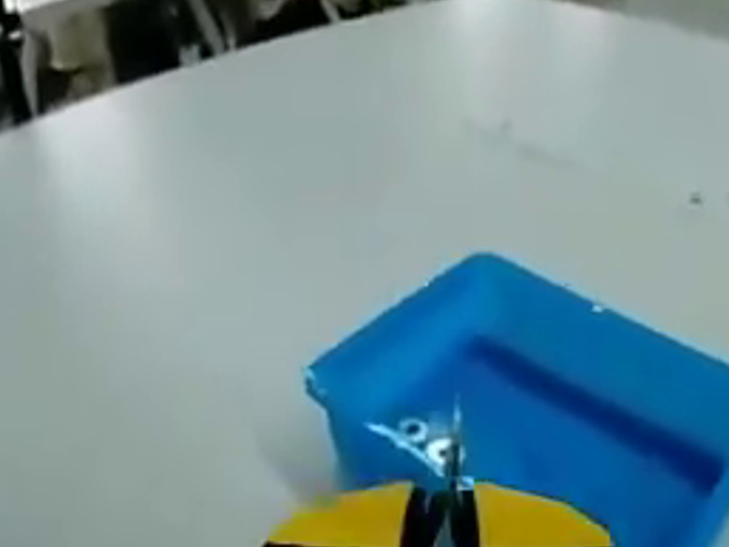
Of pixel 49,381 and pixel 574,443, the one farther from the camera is pixel 49,381.
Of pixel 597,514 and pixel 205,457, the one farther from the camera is pixel 205,457.
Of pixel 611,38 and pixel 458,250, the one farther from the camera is pixel 611,38.
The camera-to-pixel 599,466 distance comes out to 24.9 centimetres.
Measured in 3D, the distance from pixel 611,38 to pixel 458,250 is 60.0 centimetres.
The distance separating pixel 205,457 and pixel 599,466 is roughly 18.4 centimetres.
